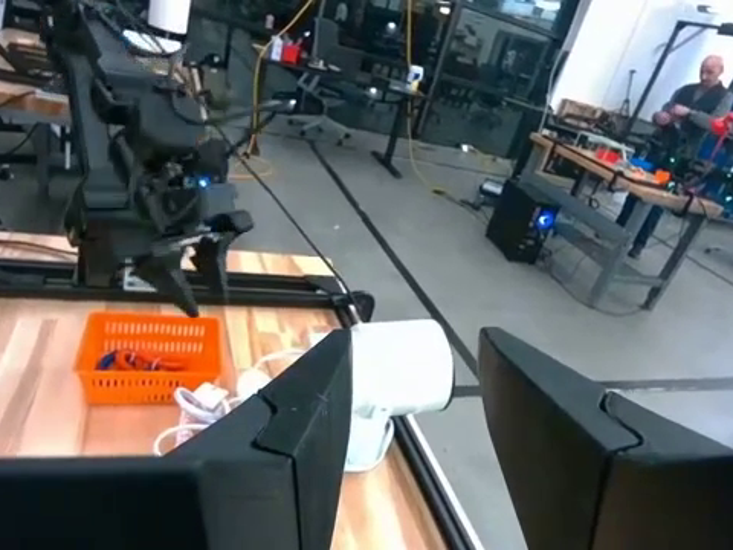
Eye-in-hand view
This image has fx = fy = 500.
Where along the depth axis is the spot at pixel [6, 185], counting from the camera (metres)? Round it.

Roughly 2.44m.

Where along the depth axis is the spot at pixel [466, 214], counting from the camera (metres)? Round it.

Roughly 4.12m.

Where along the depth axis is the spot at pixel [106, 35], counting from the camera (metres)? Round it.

Roughly 0.57m.

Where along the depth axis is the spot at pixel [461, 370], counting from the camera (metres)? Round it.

Roughly 2.21m.

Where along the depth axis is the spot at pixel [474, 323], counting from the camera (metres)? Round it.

Roughly 2.60m.

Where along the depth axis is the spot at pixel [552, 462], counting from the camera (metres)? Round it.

Roughly 0.07m.

